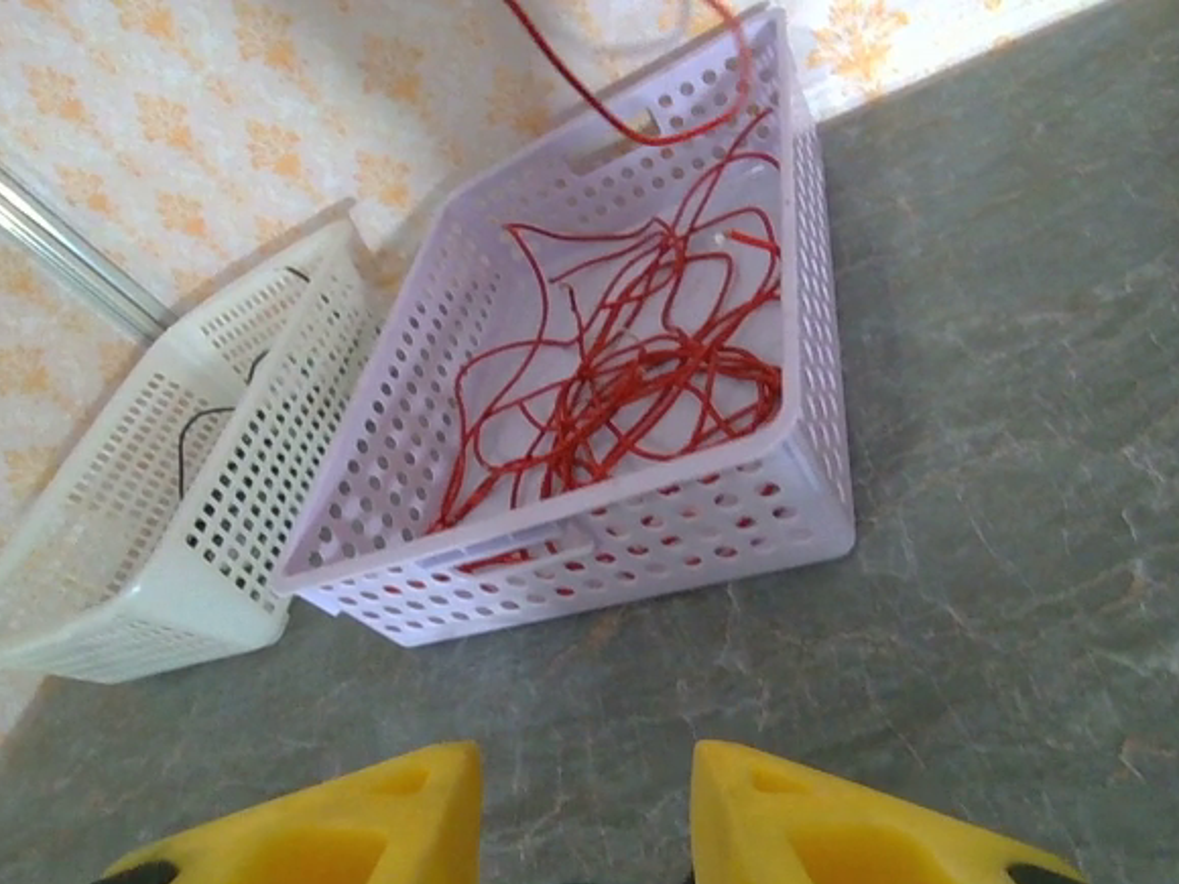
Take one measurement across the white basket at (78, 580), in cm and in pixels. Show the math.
Physical span ≈ 33.1 cm
Edge pixels: (78, 678), (361, 285)
Apparent span = √((361 − 78)² + (678 − 285)²) = 484 px
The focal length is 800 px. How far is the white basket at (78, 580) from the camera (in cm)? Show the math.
Depth = focal length × physical span ÷ apparent span = 800 × 33.1 ÷ 484 = 54.7 cm
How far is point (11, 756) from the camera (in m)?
0.60
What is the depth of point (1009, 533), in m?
0.27
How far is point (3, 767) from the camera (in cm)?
60.1
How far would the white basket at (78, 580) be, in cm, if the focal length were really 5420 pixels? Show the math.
Depth = focal length × physical span ÷ apparent span = 5420 × 33.1 ÷ 484 = 370.7 cm
